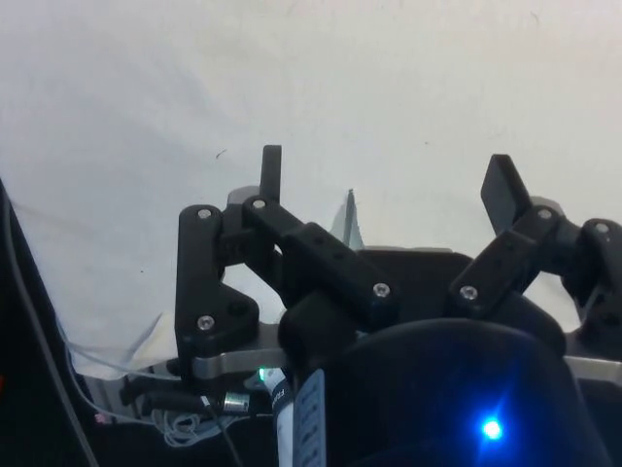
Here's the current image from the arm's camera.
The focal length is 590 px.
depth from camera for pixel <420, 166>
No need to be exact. about 26 inches
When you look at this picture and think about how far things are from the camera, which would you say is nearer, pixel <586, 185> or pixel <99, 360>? pixel <586, 185>
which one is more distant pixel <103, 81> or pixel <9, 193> pixel <9, 193>
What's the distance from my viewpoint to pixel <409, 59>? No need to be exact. about 23 inches
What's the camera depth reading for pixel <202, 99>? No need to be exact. about 23 inches
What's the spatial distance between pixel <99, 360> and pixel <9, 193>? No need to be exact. about 12 inches
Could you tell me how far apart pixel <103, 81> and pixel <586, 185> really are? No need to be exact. about 22 inches
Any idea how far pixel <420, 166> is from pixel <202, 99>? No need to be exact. about 10 inches
